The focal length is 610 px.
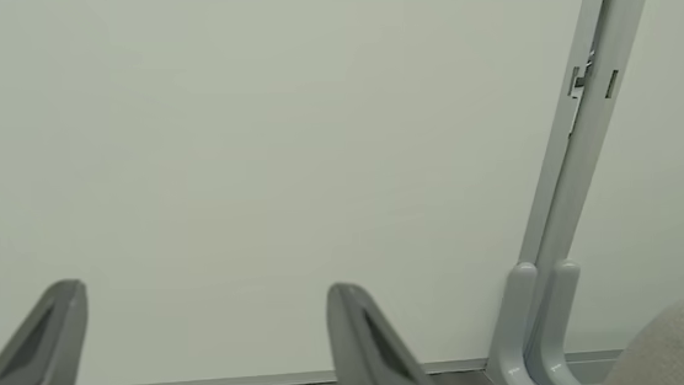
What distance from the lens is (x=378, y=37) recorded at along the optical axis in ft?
2.402

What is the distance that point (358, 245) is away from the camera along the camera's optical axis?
811 millimetres

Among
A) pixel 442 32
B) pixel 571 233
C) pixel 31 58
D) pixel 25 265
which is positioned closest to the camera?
pixel 31 58

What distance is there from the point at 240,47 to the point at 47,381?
0.635 meters

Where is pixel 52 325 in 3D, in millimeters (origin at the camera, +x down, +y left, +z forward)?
(19, 42, 82)

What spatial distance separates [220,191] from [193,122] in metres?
0.089

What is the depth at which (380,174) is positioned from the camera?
79.0cm

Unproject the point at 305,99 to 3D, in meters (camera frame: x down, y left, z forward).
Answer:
(-0.106, 0.042, 0.722)

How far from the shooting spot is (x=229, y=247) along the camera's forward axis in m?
0.746

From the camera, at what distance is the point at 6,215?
629mm

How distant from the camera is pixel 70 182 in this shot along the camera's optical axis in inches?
25.46

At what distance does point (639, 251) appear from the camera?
3.213 ft

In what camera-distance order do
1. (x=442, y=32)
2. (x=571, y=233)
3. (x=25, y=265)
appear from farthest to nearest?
(x=571, y=233) > (x=442, y=32) > (x=25, y=265)

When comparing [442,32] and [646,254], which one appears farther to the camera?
[646,254]

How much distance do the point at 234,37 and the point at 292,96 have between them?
0.094 metres

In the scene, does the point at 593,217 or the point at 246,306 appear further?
the point at 593,217

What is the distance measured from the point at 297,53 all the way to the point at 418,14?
0.144 m

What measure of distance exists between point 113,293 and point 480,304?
1.694 ft

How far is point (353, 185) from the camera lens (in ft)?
2.562

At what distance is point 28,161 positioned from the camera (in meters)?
0.622

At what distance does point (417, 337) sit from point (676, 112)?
44.0 centimetres

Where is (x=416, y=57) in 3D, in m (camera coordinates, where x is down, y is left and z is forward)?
(-0.153, -0.081, 0.758)
